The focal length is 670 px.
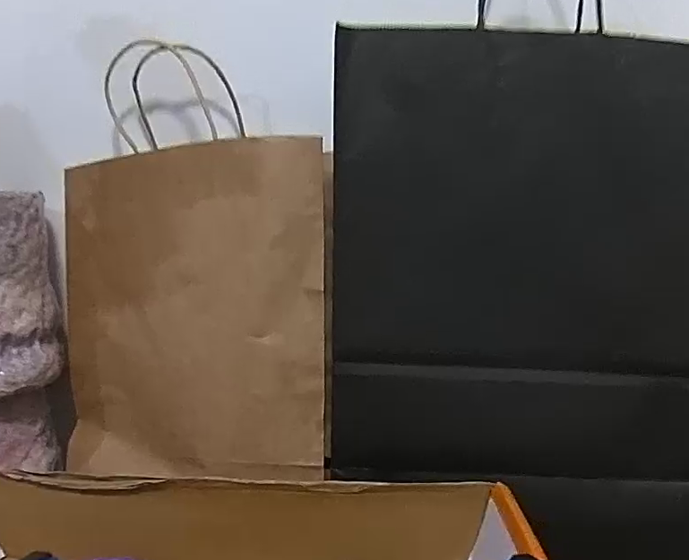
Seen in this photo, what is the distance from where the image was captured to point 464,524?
0.342 m

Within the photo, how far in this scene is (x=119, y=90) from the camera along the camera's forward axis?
505 mm

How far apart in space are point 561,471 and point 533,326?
87mm

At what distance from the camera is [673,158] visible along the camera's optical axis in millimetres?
350

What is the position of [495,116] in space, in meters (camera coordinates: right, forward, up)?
(0.087, 0.369, 0.095)

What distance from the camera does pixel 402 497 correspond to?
34.2 cm

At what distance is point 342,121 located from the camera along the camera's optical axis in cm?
38.0

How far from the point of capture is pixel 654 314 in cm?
35.5

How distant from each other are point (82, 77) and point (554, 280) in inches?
15.69

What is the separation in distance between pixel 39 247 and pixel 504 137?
1.099 ft

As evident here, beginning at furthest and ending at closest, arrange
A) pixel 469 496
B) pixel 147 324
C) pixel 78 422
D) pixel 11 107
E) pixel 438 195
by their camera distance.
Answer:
pixel 11 107 → pixel 78 422 → pixel 147 324 → pixel 438 195 → pixel 469 496

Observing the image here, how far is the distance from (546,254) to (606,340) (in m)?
0.060

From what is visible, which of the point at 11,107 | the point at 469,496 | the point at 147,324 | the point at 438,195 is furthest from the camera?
the point at 11,107

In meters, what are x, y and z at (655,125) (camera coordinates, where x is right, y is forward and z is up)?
(0.180, 0.351, 0.095)

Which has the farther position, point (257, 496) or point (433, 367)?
point (433, 367)

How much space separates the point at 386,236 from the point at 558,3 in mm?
248

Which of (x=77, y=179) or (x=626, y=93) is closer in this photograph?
(x=626, y=93)

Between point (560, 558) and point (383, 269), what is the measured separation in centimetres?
20.5

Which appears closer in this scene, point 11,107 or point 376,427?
point 376,427

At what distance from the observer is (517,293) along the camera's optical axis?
1.210ft

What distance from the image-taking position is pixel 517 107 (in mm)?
367

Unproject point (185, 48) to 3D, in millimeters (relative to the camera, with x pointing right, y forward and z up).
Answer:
(-116, 478, 180)

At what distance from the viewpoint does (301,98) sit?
0.487m
